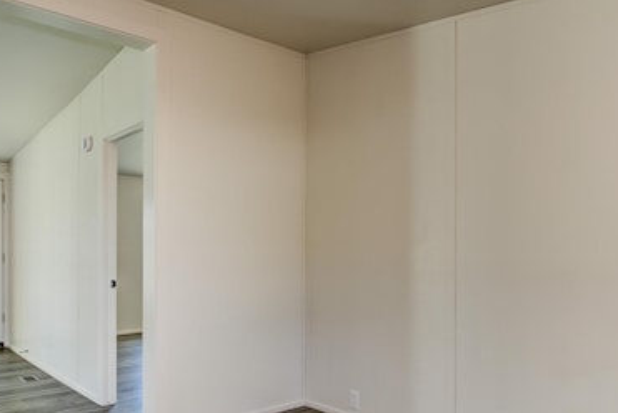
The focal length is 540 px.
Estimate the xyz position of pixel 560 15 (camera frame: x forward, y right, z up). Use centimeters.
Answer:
(300, 128, 97)

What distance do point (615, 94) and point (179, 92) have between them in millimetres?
2366

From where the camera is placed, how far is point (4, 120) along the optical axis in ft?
16.7

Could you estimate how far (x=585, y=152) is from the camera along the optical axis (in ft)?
9.37

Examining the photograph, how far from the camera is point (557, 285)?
2.89 metres

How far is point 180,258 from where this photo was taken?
3.34 m

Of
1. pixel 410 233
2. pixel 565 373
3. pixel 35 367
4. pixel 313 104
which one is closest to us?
pixel 565 373

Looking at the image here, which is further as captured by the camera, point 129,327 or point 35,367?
point 129,327

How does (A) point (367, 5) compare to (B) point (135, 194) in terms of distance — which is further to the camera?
(B) point (135, 194)

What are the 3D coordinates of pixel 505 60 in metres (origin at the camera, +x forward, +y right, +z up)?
(3.16, 1.07, 0.79)

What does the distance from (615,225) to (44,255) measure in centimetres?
477

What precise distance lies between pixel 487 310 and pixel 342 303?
3.47 ft

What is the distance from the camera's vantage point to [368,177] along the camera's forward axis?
12.2ft

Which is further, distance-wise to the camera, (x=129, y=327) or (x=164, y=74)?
(x=129, y=327)

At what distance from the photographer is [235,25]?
11.8 feet

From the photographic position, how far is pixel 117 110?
4.01 metres

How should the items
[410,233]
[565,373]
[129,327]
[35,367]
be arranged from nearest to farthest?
[565,373] < [410,233] < [35,367] < [129,327]

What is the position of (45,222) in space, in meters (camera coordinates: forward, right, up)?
(5.17, -2.59, -0.16)

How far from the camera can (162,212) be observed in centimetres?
327

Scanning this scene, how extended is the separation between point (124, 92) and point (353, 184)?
181 cm

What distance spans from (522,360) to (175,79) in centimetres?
258

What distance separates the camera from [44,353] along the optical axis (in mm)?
5034

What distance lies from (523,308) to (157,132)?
2320 millimetres
